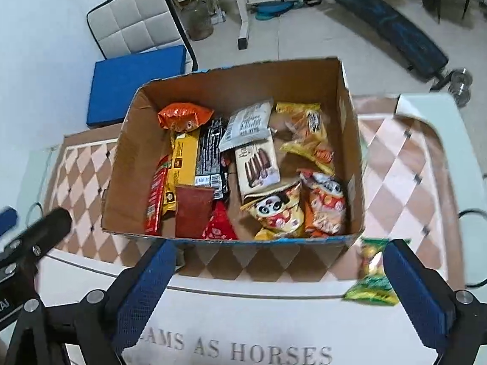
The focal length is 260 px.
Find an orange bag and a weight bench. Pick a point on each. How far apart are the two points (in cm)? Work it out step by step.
Orange bag: at (183, 115), depth ≈ 38.2 cm
Weight bench: at (391, 19), depth ≈ 134.0 cm
Offset across the image ≈ 120.1 cm
Depth offset = 134.0 − 38.2 = 95.8 cm
Total distance = √(offset across the image² + depth offset²) = √(120.1² + 95.8²) = 153.6 cm
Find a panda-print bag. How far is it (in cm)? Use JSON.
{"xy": [278, 210], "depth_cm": 32.9}
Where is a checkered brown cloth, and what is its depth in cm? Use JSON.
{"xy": [404, 185], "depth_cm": 37.0}
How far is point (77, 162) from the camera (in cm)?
49.7
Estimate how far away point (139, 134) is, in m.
0.394
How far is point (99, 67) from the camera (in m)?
0.869
